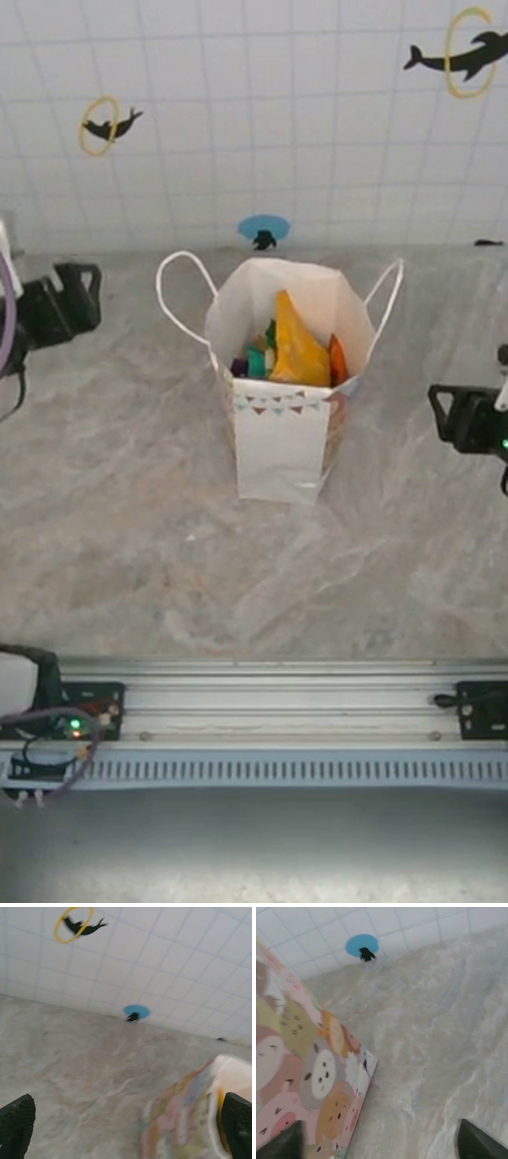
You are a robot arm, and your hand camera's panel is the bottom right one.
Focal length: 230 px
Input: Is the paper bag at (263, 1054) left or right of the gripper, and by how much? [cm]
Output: Left: 8.4 cm
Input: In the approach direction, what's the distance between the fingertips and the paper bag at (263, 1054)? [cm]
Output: 7.4 cm
